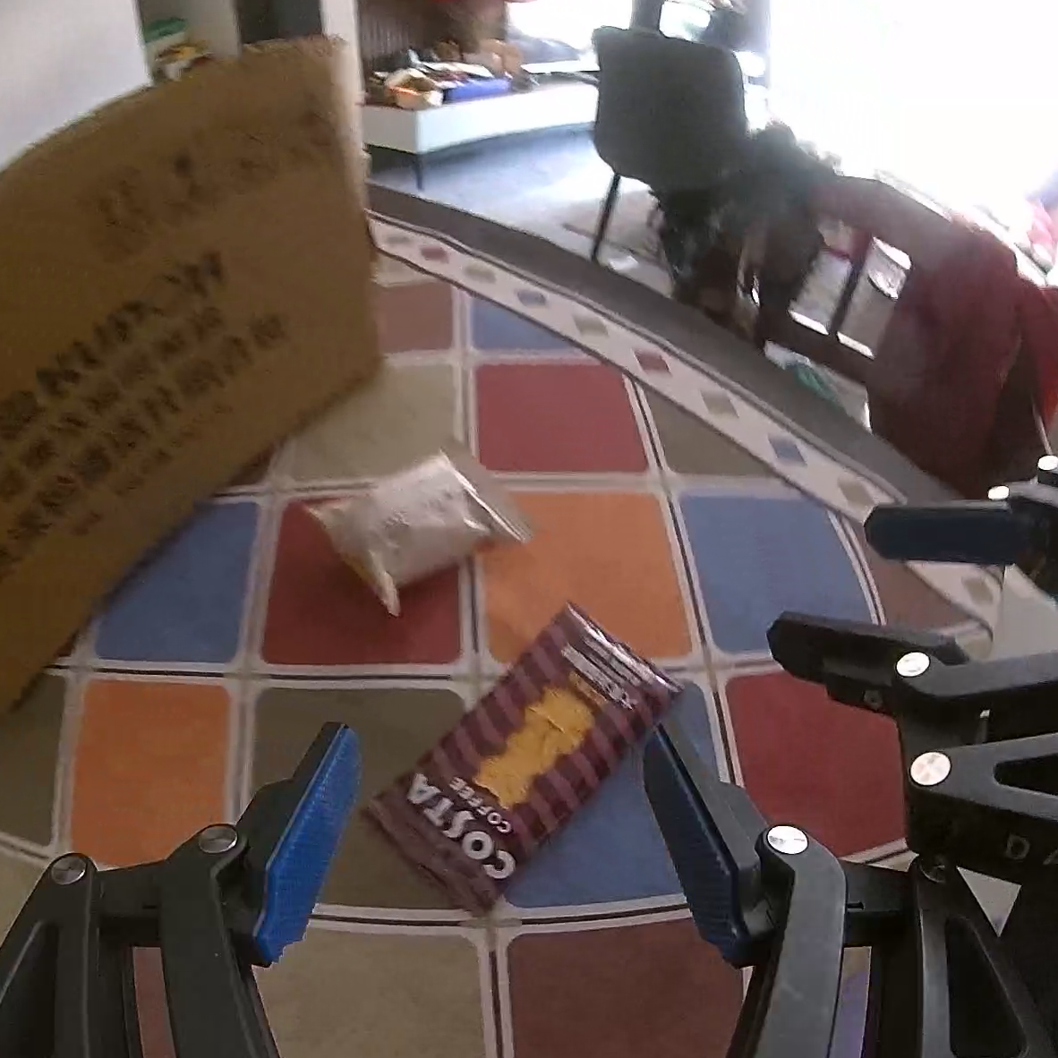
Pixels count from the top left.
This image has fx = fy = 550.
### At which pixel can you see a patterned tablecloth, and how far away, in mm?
(149,772), 150 mm

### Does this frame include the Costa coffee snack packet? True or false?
True

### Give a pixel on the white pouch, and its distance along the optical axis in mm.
(410,524), 163 mm

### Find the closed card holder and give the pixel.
I can't see the closed card holder here.

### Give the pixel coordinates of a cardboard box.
(78,360)

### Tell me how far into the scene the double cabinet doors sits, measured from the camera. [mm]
I don't see any double cabinet doors in this image.

